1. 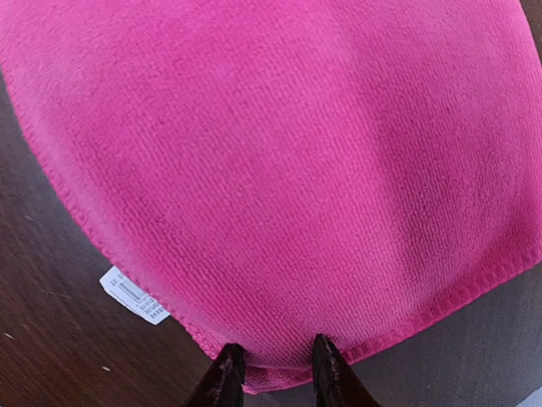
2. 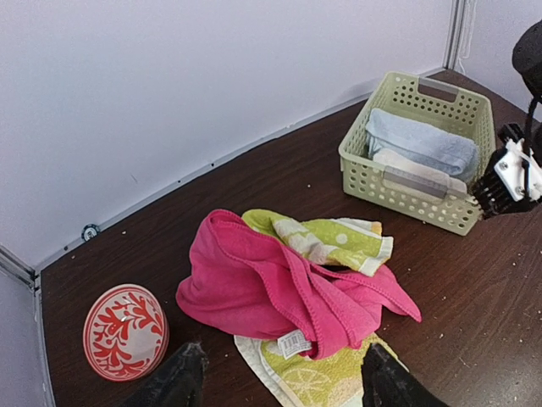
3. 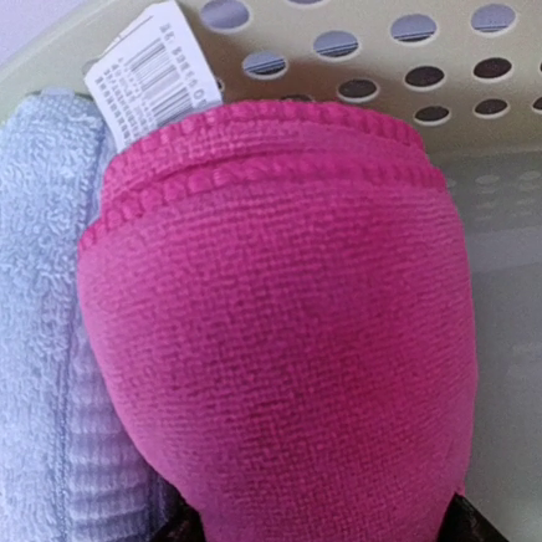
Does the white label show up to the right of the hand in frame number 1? no
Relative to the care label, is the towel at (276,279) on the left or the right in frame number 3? right
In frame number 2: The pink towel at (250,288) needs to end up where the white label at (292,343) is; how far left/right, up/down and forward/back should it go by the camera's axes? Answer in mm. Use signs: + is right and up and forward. 40, -52, -18
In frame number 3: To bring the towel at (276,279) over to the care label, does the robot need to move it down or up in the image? up
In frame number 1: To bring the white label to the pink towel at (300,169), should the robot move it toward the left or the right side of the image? right
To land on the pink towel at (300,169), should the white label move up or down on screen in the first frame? up
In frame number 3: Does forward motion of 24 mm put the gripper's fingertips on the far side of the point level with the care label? yes
